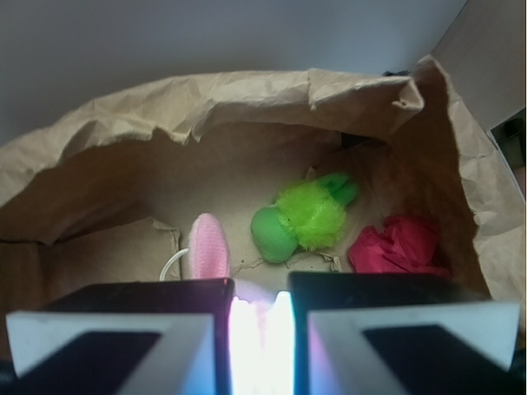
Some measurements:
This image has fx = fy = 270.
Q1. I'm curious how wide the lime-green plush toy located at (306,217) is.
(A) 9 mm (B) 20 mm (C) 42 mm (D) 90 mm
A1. (C)

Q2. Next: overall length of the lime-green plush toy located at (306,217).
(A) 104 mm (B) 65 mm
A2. (B)

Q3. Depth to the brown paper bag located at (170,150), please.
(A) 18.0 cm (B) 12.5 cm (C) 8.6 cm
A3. (A)

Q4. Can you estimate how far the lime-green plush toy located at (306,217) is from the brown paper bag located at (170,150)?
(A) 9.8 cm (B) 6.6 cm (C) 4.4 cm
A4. (A)

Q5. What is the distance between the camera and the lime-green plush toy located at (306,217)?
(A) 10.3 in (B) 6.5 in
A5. (B)

